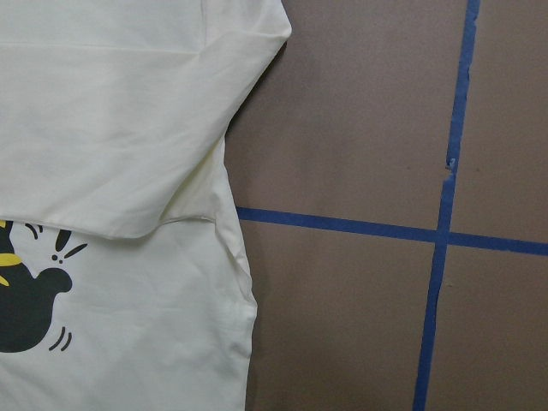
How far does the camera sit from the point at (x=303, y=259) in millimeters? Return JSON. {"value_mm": 318}
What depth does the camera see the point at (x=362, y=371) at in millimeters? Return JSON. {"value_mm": 319}
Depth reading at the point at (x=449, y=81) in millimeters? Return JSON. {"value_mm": 315}
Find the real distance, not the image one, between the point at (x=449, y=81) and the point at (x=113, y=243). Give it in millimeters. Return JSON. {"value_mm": 298}
